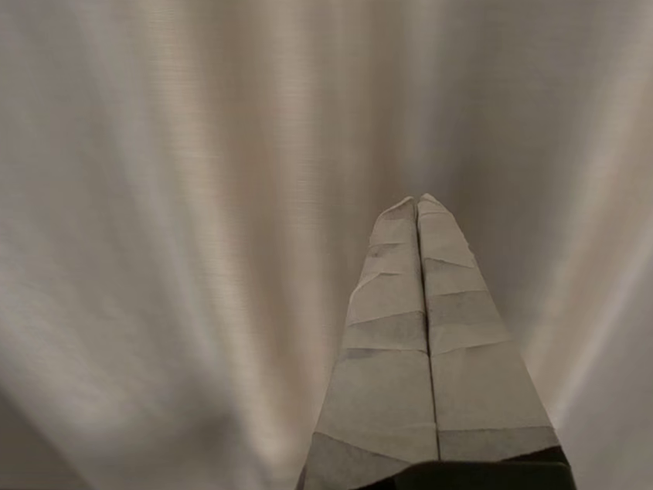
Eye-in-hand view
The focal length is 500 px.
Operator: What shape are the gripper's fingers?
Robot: They are long and taper toward narrow tips.
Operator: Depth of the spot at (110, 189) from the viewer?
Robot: Approximately 16.4 centimeters.
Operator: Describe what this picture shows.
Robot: Two gripper fingers wrapped in pale, wrinkled tape are held together in front of a blurry grey and beige surface with soft light and dark streaks.
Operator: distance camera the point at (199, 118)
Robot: Approximately 14.6 centimeters.
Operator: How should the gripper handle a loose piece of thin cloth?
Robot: Pinch a fold gently.
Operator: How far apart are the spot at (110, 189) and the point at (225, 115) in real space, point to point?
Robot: Approximately 4.8 centimeters.
